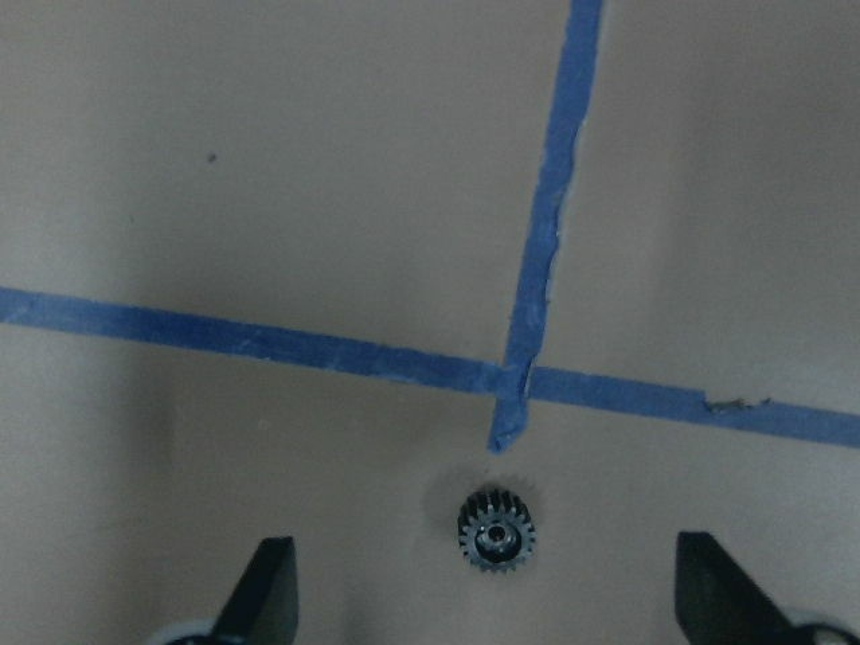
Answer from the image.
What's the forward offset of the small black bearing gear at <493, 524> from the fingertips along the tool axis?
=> 19mm
